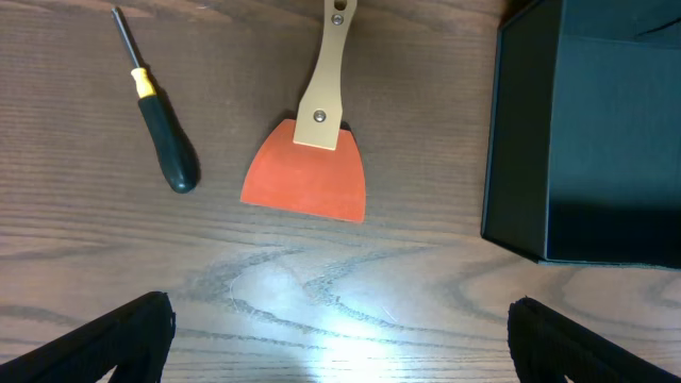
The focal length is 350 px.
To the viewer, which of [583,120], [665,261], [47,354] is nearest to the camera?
[47,354]

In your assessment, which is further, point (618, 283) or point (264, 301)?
point (618, 283)

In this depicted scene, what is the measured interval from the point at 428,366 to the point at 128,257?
26.9 cm

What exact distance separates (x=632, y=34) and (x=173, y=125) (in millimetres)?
377

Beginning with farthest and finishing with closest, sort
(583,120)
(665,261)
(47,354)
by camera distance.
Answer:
(583,120) > (665,261) > (47,354)

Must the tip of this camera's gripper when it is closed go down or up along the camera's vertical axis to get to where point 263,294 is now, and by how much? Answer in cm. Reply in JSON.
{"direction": "down", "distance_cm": 5.1}

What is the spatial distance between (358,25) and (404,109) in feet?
0.255

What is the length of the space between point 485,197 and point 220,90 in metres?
0.236

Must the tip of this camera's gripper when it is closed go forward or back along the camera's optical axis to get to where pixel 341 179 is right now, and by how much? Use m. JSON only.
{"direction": "forward", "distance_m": 0.177}

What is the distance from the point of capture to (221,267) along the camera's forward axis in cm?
28.3

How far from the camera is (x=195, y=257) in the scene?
0.921ft

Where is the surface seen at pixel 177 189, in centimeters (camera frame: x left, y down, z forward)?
(12.6, -0.2, 26.1)

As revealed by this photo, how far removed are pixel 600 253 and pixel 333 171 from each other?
208 millimetres

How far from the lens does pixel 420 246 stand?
295mm

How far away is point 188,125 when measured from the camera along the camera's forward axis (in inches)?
10.78

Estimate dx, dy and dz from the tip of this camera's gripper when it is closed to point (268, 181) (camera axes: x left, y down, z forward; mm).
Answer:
(57, -42, 174)

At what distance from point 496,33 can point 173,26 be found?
0.262 meters

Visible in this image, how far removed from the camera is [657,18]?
255 mm

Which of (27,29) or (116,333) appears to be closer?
(116,333)

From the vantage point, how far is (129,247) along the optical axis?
276mm

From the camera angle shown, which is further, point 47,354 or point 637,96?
point 637,96

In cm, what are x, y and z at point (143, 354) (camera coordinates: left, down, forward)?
(4.8, 3.9, 8.3)

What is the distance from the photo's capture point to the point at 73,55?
10.37 inches

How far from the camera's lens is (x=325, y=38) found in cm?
26.3

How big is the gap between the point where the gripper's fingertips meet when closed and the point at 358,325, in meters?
0.216

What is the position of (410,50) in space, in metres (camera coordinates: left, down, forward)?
(-0.055, -0.117, 0.284)

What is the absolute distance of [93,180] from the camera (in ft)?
0.887
